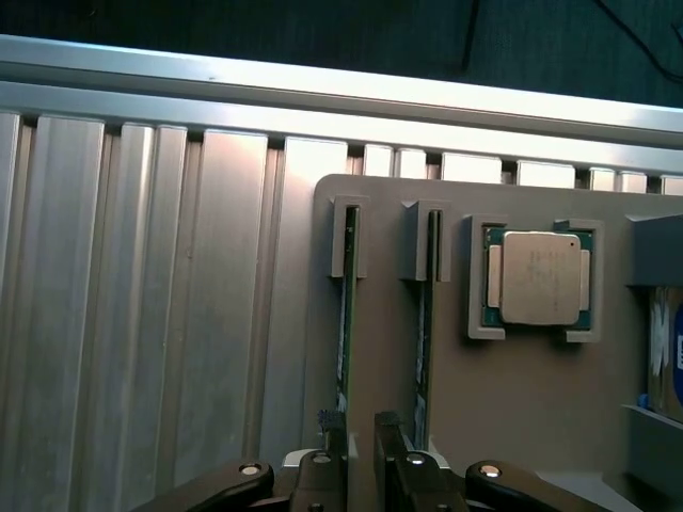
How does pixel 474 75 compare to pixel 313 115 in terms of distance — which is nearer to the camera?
pixel 313 115

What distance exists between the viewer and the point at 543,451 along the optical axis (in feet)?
0.675

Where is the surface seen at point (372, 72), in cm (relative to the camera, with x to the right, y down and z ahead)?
(8.4, -49.2, 109.0)

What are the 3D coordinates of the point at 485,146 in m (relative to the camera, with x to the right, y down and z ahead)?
(0.075, -0.059, 0.217)

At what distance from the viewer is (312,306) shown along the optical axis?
204mm

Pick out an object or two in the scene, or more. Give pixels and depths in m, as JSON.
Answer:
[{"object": "bolted linkage bars", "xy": [249, 472], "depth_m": 0.102}]

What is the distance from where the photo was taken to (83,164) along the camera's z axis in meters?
0.204

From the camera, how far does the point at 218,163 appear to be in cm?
20.8

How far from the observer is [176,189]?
0.207m

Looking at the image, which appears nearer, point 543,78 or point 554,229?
point 554,229

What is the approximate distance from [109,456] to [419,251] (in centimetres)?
17.7

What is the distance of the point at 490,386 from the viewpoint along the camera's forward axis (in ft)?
0.670

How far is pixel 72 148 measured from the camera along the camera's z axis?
20.3 cm

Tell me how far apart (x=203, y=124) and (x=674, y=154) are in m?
0.250

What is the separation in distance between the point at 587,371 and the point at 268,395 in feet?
0.522

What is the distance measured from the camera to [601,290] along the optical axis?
19.7 centimetres

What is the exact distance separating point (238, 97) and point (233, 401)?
151 millimetres

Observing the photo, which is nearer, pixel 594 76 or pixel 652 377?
pixel 652 377
